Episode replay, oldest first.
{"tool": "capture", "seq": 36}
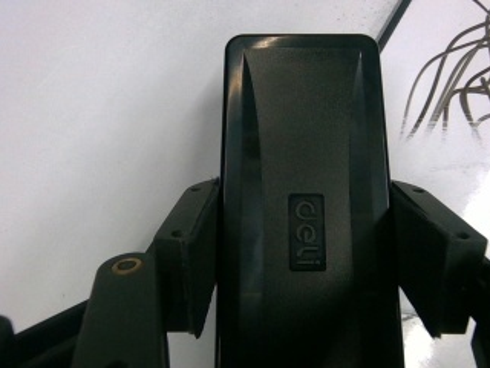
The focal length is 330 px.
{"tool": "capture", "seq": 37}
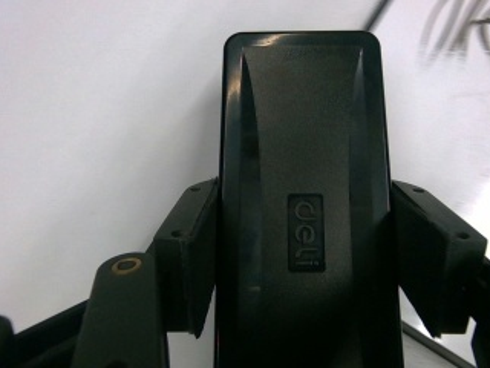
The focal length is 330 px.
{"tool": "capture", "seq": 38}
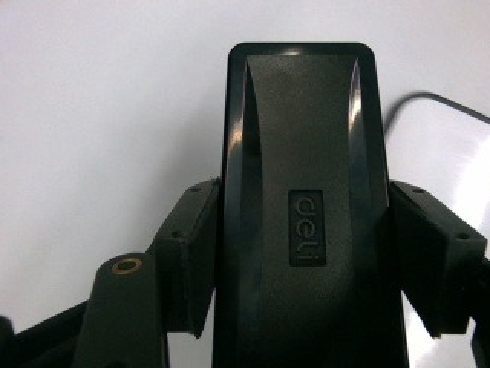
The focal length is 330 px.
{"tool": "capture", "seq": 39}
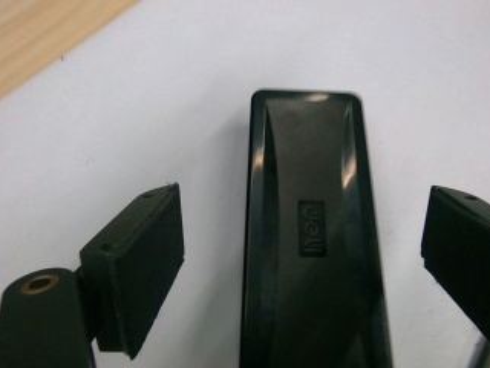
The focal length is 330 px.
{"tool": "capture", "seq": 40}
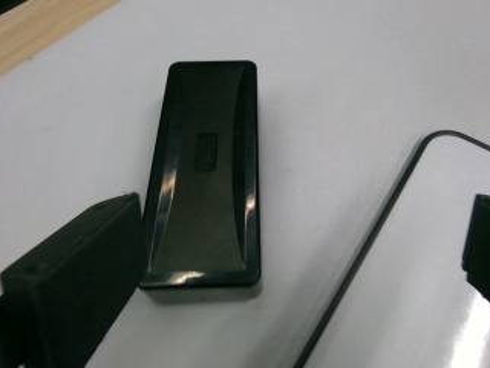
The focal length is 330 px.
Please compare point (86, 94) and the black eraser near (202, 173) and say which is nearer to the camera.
black eraser near (202, 173)
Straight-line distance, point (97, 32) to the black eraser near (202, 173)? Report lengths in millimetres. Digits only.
171
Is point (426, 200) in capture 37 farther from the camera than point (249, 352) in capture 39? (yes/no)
no
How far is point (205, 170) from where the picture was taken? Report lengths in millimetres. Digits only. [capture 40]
152
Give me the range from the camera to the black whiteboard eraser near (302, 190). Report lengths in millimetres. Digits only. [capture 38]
82
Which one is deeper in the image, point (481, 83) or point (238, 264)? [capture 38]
point (481, 83)
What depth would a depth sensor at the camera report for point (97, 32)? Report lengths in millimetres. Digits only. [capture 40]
251
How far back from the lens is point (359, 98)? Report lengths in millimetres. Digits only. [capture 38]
86
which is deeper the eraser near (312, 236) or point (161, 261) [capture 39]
eraser near (312, 236)
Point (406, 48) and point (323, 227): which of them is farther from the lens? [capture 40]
point (406, 48)
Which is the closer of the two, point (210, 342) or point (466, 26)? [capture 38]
point (210, 342)
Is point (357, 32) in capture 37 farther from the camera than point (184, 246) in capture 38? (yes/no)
yes
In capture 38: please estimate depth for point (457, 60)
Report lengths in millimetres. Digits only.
183
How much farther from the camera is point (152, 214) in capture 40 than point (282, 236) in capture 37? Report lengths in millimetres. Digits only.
65
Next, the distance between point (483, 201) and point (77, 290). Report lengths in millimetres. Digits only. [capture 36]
155
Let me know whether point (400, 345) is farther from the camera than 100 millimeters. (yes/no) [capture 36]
no
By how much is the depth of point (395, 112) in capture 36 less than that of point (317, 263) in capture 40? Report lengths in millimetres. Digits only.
31
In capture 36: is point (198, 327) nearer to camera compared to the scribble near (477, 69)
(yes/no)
yes
